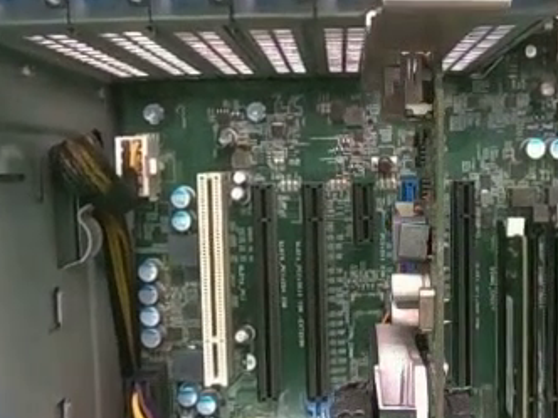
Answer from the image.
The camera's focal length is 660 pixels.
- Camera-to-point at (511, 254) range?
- 26.0 centimeters
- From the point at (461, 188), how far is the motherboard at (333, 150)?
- 5.4 centimeters
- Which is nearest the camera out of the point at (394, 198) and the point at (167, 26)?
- the point at (167, 26)
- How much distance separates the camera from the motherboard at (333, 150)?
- 27.3 centimeters
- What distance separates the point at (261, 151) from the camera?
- 27.6 centimeters
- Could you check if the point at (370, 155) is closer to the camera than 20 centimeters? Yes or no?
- no
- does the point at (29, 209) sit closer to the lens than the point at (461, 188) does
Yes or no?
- yes
